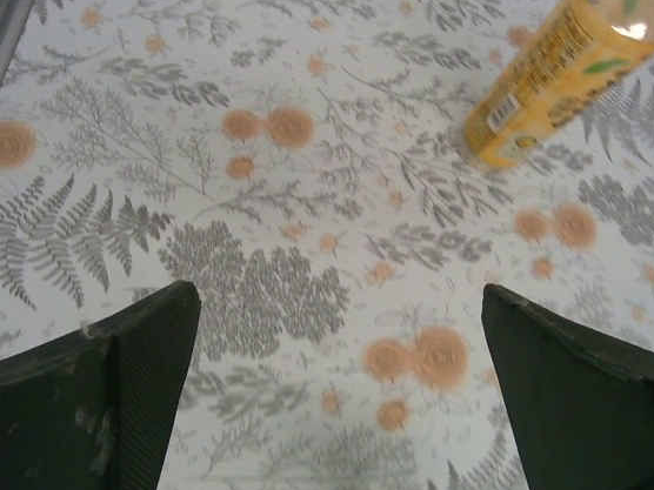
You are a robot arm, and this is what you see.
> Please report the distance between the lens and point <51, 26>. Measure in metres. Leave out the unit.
0.382
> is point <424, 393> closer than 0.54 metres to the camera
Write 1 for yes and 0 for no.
1
